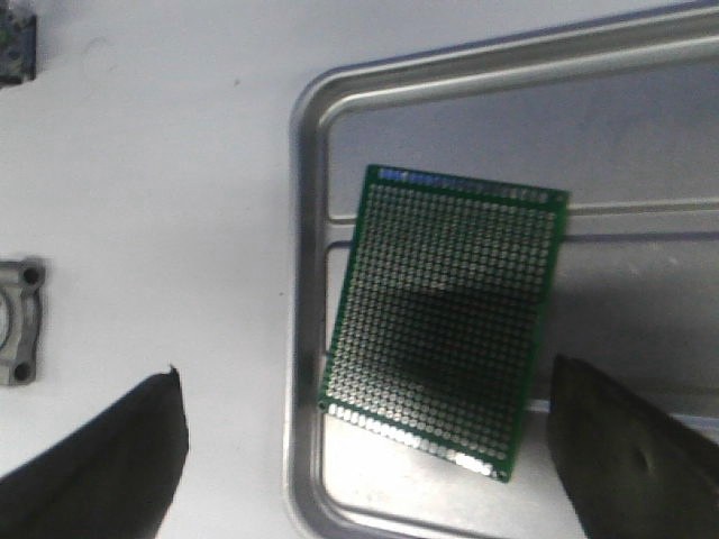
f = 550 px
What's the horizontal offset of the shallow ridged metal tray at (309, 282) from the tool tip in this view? Left: 1.9 cm.
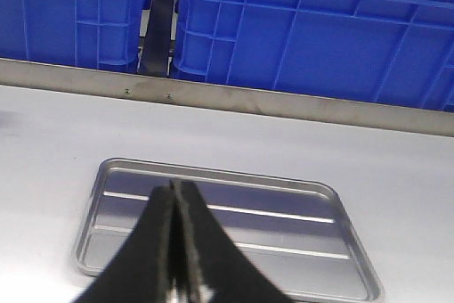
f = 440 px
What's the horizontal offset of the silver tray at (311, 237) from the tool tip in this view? Right: 12.2 cm.
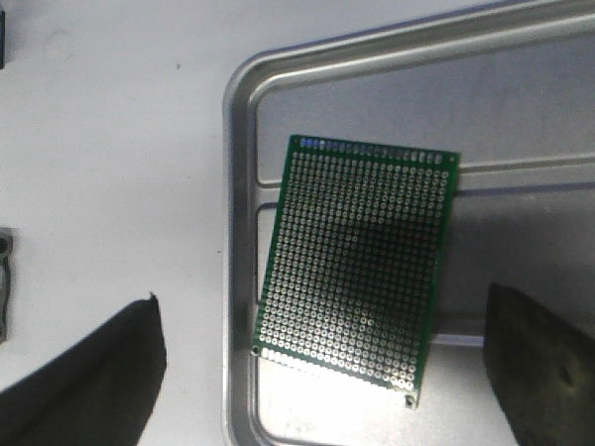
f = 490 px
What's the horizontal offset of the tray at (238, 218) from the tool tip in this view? Left: 3.2 cm.
